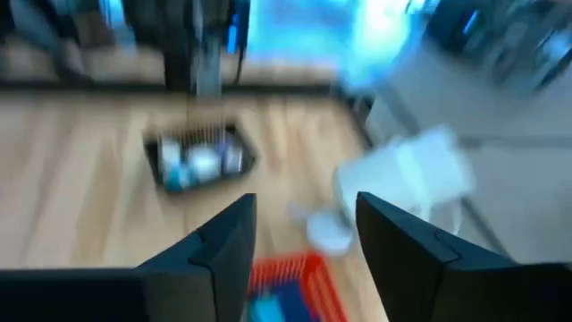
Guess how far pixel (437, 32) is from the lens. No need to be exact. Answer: Roughly 121 inches
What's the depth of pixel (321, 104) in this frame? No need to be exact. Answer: Roughly 26 inches
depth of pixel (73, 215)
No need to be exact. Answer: Roughly 15 inches
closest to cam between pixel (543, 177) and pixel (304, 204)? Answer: Pixel (304, 204)
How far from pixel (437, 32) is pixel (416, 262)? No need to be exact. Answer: Roughly 145 inches
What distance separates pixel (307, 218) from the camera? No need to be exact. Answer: Roughly 17 inches
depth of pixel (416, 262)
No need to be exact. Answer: Roughly 3 inches
